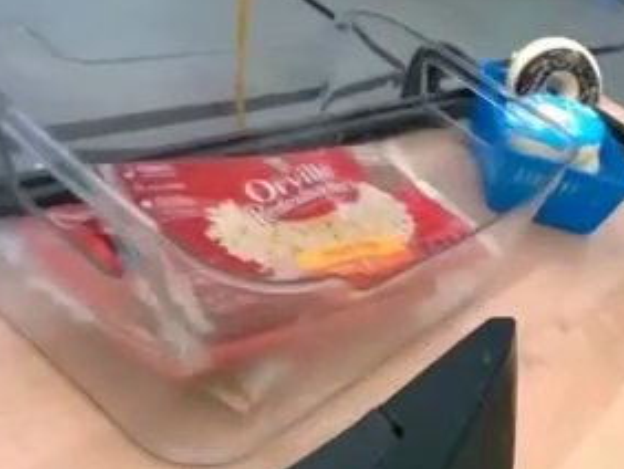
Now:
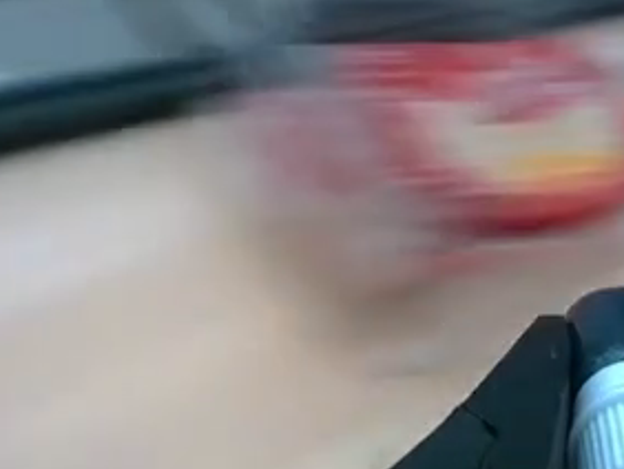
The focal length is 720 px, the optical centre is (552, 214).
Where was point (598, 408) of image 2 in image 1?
moved
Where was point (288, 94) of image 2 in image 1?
[64, 209]
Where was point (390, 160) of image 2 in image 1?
[182, 258]
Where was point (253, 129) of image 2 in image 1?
[27, 245]
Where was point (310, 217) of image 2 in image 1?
[102, 320]
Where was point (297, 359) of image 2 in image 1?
out of view
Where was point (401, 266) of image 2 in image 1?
[206, 353]
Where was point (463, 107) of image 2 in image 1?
[250, 208]
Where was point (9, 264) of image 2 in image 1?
out of view
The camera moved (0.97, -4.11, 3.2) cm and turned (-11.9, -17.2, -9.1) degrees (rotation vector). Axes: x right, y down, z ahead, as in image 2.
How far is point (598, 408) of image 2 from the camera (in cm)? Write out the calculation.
In image 1: it moved, so can't triangulate
Depth by eye ≈ 8.2 cm
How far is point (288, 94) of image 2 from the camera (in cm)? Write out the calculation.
In image 1: (64, 209)
Lens distortion: too large to triangulate
Depth by eye ≈ 29.1 cm
